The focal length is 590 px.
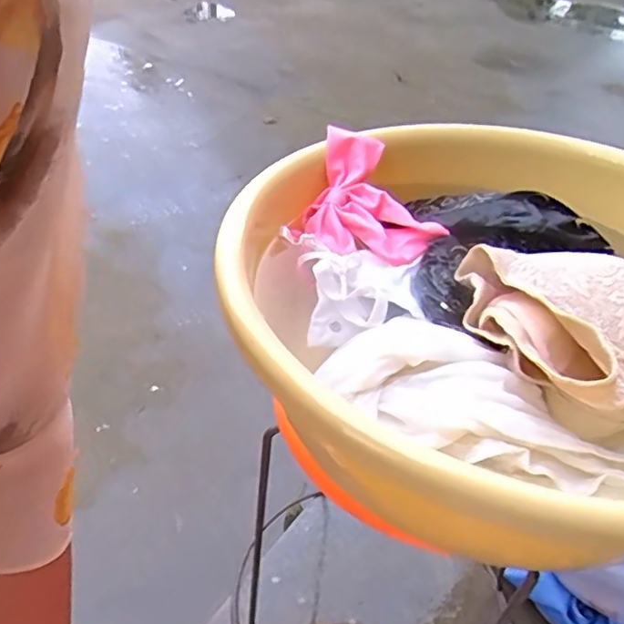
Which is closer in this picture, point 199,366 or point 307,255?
point 307,255

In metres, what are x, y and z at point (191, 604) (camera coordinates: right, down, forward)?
(-0.259, 0.629, 1.239)

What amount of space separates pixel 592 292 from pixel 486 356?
0.082 meters

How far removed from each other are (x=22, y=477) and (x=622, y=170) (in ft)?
1.610

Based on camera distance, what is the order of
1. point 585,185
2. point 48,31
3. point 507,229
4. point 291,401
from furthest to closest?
point 585,185, point 507,229, point 291,401, point 48,31

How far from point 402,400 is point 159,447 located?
1.189 m

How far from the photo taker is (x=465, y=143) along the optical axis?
22.31 inches

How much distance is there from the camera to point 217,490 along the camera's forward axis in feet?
4.325

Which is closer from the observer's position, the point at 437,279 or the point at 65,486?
the point at 65,486

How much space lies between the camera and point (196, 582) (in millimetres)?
1254

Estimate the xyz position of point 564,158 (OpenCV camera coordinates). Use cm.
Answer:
(21.0, -12.9, 51.2)

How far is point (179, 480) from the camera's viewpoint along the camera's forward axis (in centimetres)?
135.4

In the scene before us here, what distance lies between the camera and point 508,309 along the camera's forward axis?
37.4 cm

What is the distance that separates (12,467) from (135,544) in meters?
1.080

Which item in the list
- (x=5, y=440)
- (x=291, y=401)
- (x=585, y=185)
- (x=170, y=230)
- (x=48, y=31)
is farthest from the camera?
(x=170, y=230)

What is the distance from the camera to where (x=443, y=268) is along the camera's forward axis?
43.0cm

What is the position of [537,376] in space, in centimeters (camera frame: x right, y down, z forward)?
(13.1, 3.8, 35.3)

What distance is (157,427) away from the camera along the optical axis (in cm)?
143.5

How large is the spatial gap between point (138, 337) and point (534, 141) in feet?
4.248

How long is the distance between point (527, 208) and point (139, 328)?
134.5cm

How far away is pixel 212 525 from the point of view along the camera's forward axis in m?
1.285

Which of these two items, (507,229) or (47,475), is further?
(507,229)

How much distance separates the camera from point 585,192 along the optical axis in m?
0.521
